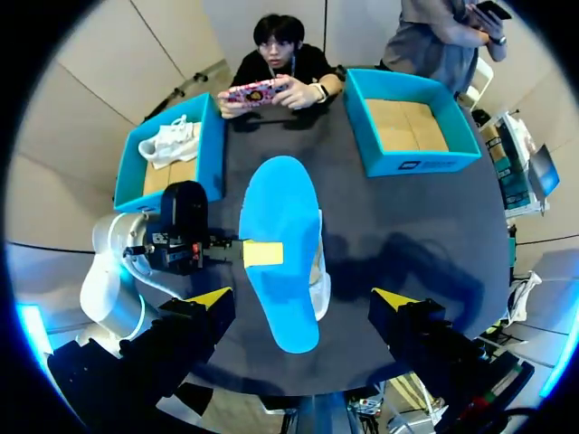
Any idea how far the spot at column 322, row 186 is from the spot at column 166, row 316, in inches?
About 18.7 in apart.
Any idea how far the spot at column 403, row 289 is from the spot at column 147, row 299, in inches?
About 33.5 in apart.
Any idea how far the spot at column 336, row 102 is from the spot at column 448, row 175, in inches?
About 17.7 in apart.
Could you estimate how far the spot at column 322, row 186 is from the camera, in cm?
Estimated at 50.0 cm.
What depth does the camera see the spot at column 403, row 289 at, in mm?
Looks like 451 mm.
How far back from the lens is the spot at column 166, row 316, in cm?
Maybe 5.7 cm.
